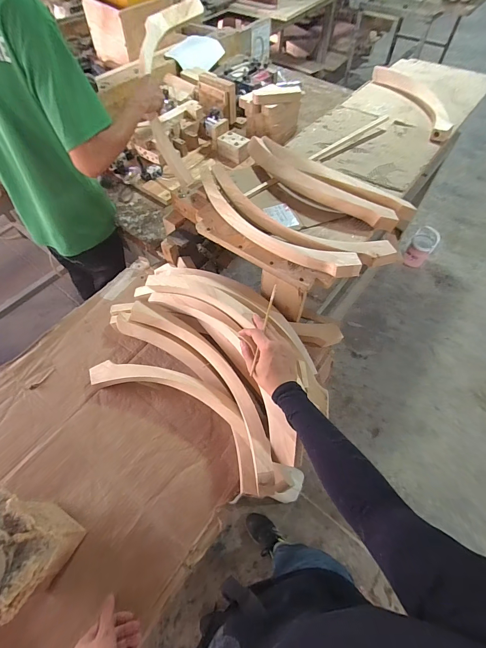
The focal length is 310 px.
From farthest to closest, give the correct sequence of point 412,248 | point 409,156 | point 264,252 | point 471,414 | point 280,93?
1. point 412,248
2. point 471,414
3. point 280,93
4. point 409,156
5. point 264,252

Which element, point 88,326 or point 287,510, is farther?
point 287,510

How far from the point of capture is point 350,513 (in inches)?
15.72

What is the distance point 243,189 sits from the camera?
0.860 metres

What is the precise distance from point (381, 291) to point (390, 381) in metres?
0.539

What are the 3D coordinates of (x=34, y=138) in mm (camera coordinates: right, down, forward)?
(-488, -434, 724)

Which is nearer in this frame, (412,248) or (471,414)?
(471,414)

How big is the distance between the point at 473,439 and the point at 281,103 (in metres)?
1.619

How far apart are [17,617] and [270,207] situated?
0.961 m

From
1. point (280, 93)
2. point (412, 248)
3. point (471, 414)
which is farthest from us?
point (412, 248)

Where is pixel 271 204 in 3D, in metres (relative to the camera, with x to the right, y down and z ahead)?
(0.076, -0.317, 0.823)

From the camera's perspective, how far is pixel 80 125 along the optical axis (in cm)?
67.9

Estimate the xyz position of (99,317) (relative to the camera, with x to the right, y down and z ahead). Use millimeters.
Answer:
(-391, -18, 843)

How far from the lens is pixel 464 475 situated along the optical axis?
1.313 metres

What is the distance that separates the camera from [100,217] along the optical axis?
0.963 m

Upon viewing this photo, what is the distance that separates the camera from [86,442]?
67.2 cm

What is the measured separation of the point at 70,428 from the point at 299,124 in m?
1.416

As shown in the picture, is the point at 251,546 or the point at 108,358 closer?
the point at 108,358

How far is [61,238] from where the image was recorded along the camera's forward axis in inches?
36.51

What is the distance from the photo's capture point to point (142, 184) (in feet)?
3.608

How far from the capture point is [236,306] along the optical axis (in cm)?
64.1

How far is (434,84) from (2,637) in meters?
1.953

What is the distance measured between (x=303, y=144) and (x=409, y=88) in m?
0.531
